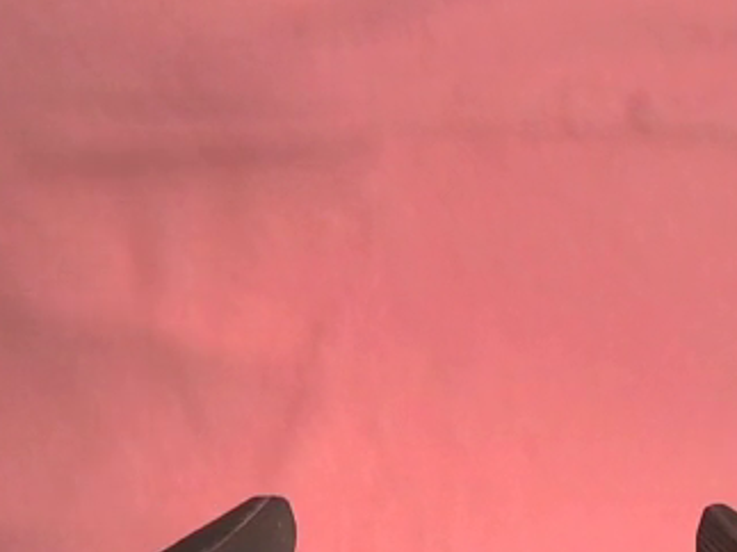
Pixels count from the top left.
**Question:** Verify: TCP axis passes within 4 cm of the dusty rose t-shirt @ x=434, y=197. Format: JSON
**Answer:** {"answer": true}

